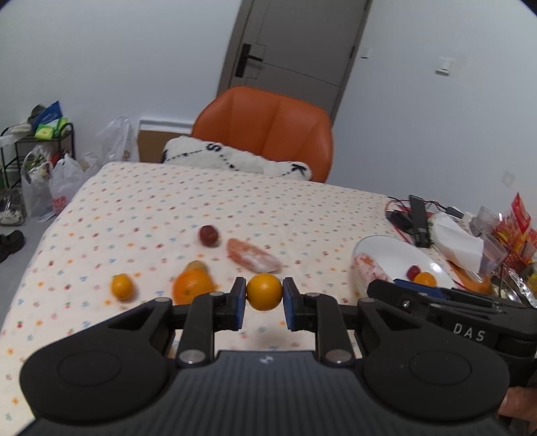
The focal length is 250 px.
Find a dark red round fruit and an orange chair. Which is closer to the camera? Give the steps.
Dark red round fruit: at (209, 235), depth ≈ 30.2 cm
Orange chair: at (265, 131), depth ≈ 83.2 cm
Comparison: 30.2 < 83.2
Answer: dark red round fruit
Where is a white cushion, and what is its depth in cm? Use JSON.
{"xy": [235, 159], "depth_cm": 75.1}
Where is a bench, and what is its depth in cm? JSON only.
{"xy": [141, 208], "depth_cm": 33.6}
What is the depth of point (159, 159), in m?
1.526
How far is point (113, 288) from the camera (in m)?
0.201
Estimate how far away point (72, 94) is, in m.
1.135
